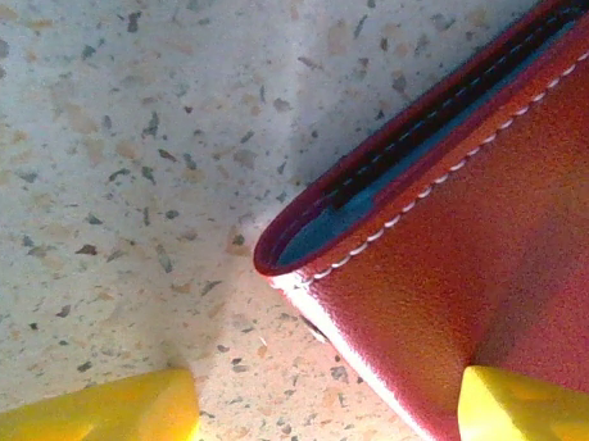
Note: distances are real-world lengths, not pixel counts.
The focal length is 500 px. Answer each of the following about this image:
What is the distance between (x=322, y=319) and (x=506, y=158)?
3.6 centimetres

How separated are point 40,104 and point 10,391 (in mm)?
47

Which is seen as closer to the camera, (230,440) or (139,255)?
(139,255)

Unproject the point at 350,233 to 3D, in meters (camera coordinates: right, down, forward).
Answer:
(0.008, 0.002, 0.070)

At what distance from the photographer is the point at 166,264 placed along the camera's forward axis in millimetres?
82

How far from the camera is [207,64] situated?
0.236 feet

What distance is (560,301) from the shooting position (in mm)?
89

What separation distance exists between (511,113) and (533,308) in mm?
37

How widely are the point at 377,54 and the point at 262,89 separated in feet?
0.065

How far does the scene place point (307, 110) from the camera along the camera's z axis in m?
0.079

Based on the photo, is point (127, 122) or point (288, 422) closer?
point (127, 122)

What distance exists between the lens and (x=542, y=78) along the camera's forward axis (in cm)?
6.9

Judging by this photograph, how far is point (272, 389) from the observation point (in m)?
0.099

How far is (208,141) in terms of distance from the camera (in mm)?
76

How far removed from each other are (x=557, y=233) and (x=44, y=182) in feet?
0.264

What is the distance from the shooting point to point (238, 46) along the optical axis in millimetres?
72

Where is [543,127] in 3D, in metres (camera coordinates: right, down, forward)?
(0.037, -0.014, 0.072)

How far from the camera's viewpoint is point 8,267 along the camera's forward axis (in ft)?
0.246

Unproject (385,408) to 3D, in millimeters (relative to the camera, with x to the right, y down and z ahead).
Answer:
(20, 42, 112)

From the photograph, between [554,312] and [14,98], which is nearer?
[14,98]

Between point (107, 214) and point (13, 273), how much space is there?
0.016 metres
